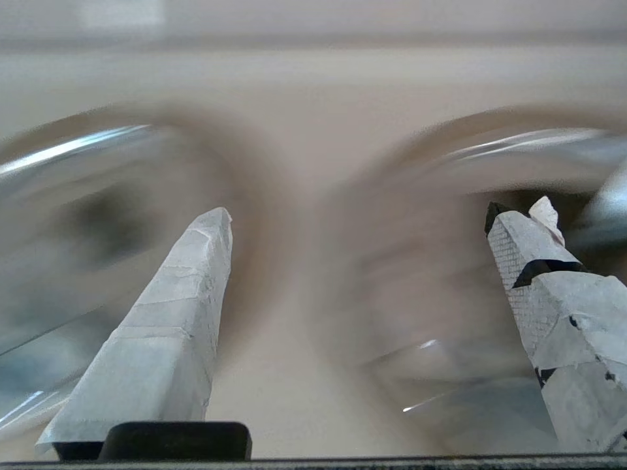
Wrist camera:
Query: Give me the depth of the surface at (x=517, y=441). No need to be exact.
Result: 0.22 m
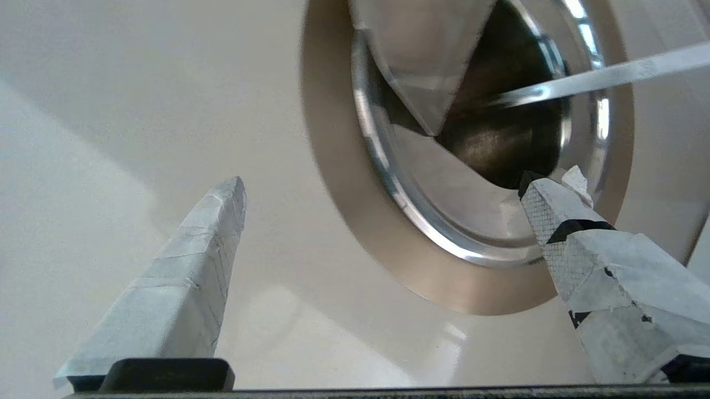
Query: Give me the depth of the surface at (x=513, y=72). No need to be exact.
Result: 0.28 m
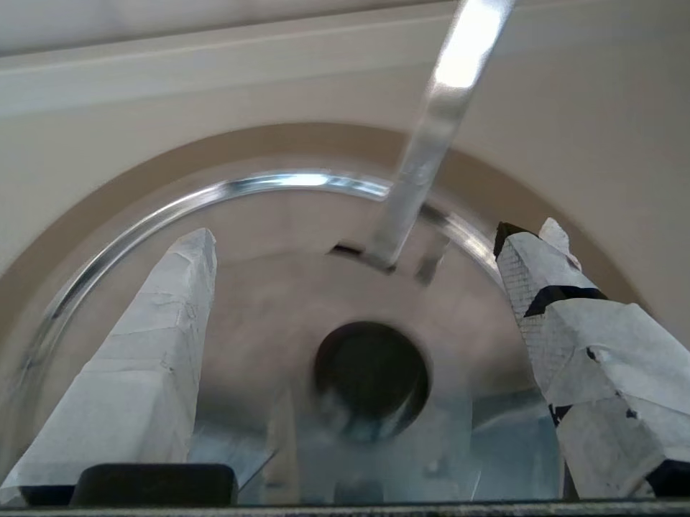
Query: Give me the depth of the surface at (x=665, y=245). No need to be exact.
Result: 0.23 m
